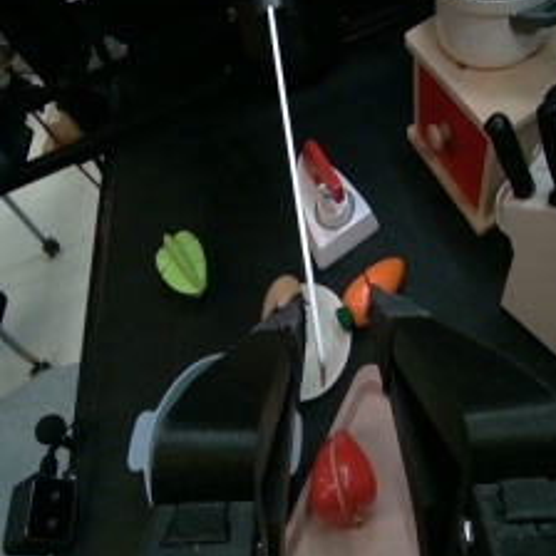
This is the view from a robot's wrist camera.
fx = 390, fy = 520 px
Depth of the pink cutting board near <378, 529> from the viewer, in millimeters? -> 315 millimeters
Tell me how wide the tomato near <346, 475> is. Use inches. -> 2.0 inches
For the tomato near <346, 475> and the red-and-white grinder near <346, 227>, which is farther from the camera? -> the red-and-white grinder
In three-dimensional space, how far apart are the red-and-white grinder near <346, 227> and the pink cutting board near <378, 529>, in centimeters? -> 22.8 centimeters
